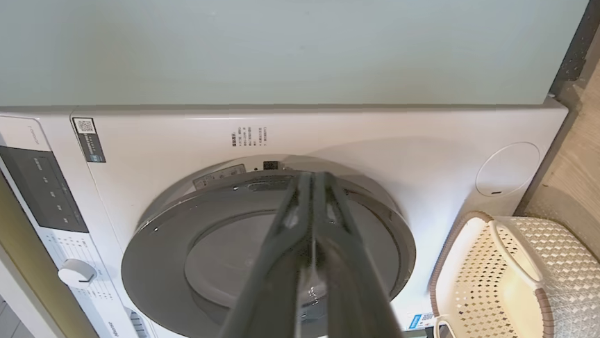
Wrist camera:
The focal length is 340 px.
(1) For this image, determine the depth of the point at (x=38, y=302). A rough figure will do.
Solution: 587 millimetres
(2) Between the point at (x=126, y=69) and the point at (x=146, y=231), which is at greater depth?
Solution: The point at (x=146, y=231)
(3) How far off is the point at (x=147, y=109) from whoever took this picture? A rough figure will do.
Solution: 409 millimetres
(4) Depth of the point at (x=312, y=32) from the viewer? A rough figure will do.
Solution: 369 millimetres
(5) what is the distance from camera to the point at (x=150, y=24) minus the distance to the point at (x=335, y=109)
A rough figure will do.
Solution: -89 millimetres
